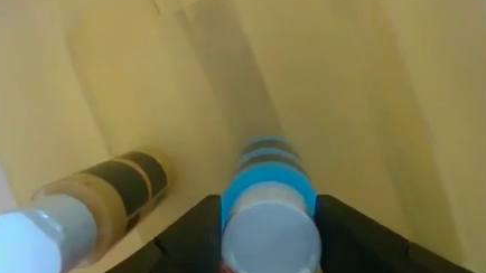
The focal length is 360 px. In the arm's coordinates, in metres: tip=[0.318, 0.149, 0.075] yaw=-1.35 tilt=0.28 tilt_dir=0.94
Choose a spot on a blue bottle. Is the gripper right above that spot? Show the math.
Blue bottle: at (268, 219)
Spot straight below the gripper: (275, 206)
Gap right in the image ~ 0.000 m
Gap up in the image ~ 0.002 m
Image right, in the arm's axes = (cos(yaw), sin(yaw)) = (cos(-1.35), sin(-1.35)) = (0.219, -0.976)
Image up, in the arm's axes = (-sin(yaw), cos(yaw)) = (0.976, 0.219)
Move = gap right * image right + gap up * image up = 0.000 * (0.219, -0.976) + 0.002 * (0.976, 0.219) = (0.002, 0.000) m
New position = tip + move = (0.318, 0.149) + (0.002, 0.000) = (0.320, 0.149) m
Length of the move = sqrt(0.002**2 + 0.000**2) = 0.002 m
Lined up (within 0.02 m)? 0.002 < 0.02, so yes
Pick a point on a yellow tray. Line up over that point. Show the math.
Yellow tray: at (419, 107)
Spot straight below the gripper: (275, 206)
Gap right in the image ~ 0.063 m
Gap up in the image ~ 0.027 m
Image right, in the arm's axes = (cos(yaw), sin(yaw)) = (cos(-1.35), sin(-1.35)) = (0.219, -0.976)
Image up, in the arm's axes = (-sin(yaw), cos(yaw)) = (0.976, 0.219)
Move = gap right * image right + gap up * image up = 0.063 * (0.219, -0.976) + 0.027 * (0.976, 0.219) = (0.040, -0.056) m
New position = tip + move = (0.318, 0.149) + (0.040, -0.056) = (0.358, 0.093) m
Length of the move = sqrt(0.040**2 + (-0.056)**2) = 0.069 m
Lined up to begin with (within 0.02 m)? 0.069 >= 0.02, so no
